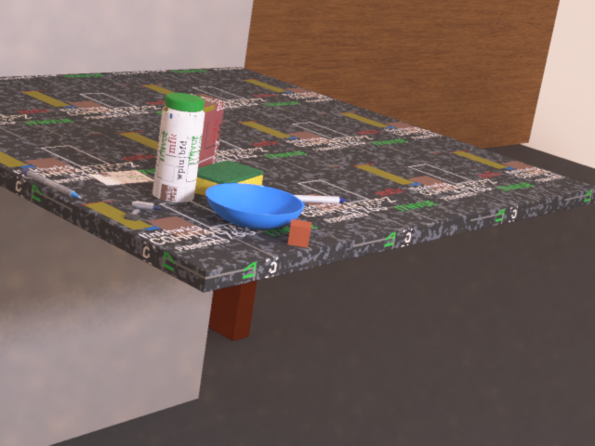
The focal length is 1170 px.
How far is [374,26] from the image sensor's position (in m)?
5.37

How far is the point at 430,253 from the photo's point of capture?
4.47m

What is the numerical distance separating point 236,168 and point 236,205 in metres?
0.12

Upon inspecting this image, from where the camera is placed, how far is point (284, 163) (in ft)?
6.56

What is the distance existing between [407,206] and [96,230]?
52.2 centimetres

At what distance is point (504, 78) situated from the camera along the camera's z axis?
20.465 ft

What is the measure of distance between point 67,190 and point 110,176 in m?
0.13

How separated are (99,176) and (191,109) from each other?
211 millimetres

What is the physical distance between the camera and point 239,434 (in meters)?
2.89

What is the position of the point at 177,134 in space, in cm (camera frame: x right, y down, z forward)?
(-17.0, -12.5, 165.2)

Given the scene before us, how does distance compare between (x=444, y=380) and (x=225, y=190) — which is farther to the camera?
(x=444, y=380)

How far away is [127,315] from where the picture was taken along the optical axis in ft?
9.05

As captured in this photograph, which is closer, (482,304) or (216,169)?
(216,169)

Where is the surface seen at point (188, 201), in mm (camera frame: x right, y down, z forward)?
(-158, -32, 1694)

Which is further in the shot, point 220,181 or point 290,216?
point 220,181

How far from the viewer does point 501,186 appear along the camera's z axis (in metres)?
2.07

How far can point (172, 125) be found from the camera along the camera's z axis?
1650 mm
